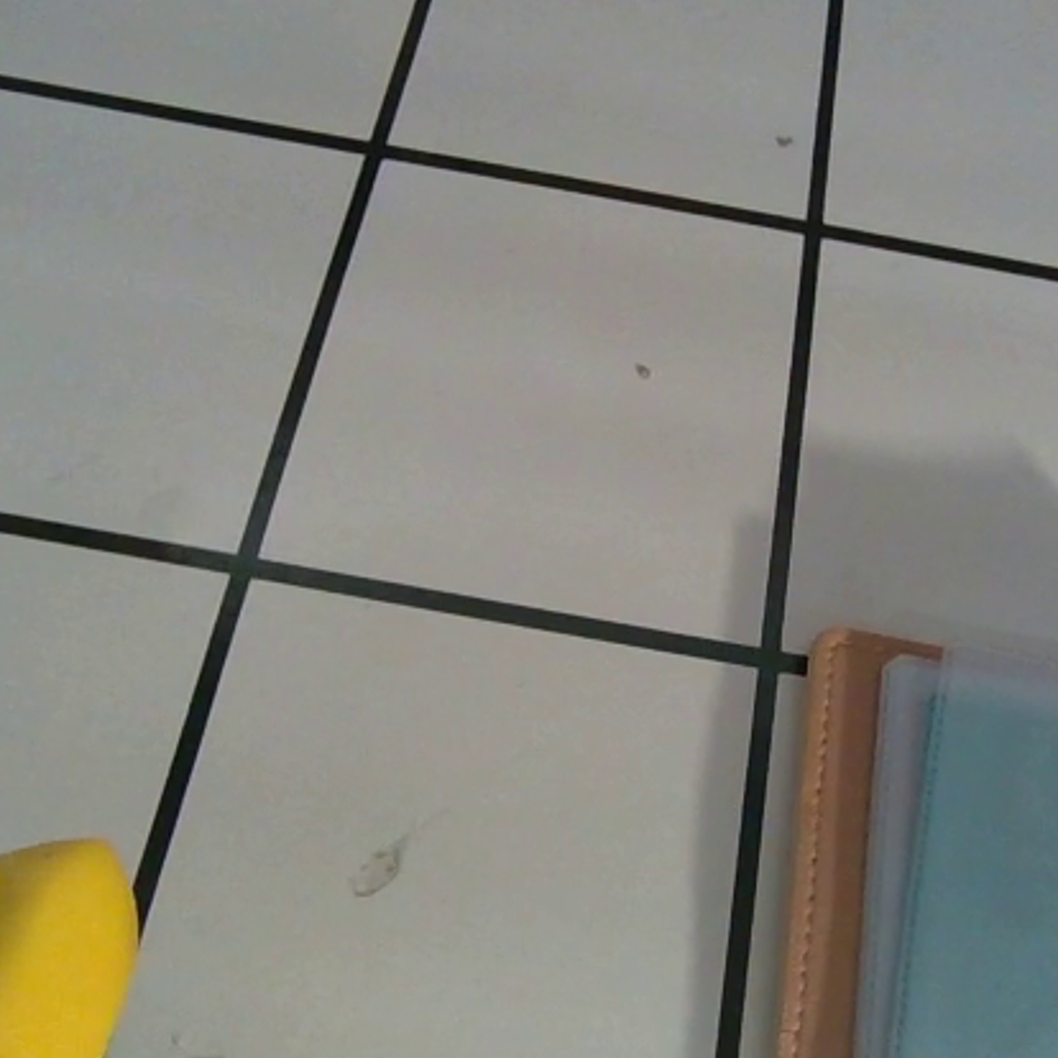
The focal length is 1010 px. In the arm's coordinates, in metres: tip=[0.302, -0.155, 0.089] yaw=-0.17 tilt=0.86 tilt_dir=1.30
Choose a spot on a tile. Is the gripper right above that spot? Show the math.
Tile: at (60, 328)
Going straight down, the gripper lands at: (568, 917)
Offset right in the image ~ -0.105 m
Offset up in the image ~ 0.110 m
Image right, in the arm's axes = (cos(yaw), sin(yaw)) = (cos(-0.17), sin(-0.17)) = (0.986, -0.169)
Image up, in the arm's axes = (-sin(yaw), cos(yaw)) = (0.169, 0.986)
Move = offset right * image right + offset up * image up = -0.105 * (0.986, -0.169) + 0.110 * (0.169, 0.986) = (-0.085, 0.126) m
Target = tip + move = (0.302, -0.155) + (-0.085, 0.126) = (0.217, -0.029) m
Distance to move = sqrt((-0.085)**2 + 0.126**2) = 0.152 m
Lined up (within 0.02 m)? 0.152 >= 0.02, so no
